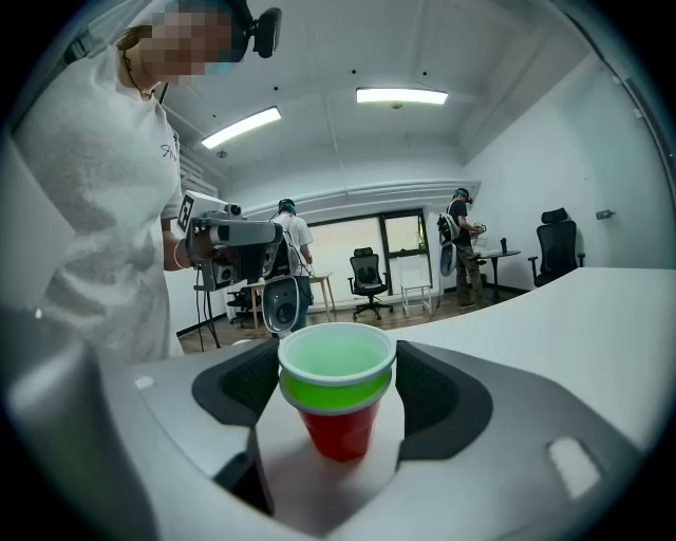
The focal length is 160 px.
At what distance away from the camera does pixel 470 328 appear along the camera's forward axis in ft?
0.84

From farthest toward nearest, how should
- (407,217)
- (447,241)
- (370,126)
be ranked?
(407,217) > (370,126) > (447,241)

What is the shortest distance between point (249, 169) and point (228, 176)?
1.996 feet

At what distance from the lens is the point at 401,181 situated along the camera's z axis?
2.48m

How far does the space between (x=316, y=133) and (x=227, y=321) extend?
425.0 centimetres

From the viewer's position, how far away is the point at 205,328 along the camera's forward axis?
2571mm

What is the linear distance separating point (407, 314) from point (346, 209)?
2278 mm

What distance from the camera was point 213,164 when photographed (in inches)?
102.70

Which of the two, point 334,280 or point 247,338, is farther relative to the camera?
point 334,280

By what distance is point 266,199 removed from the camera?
308.7 centimetres

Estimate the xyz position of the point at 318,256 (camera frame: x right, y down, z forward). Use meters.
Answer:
(-0.448, -0.179, 3.459)

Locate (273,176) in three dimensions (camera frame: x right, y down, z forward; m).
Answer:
(-1.415, -1.878, 3.045)

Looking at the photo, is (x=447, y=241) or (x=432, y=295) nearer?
(x=447, y=241)

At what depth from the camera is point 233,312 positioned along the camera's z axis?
3.11 meters

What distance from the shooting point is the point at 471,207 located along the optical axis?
272.0 centimetres

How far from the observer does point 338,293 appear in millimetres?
3427

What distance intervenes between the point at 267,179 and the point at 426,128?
11.641ft
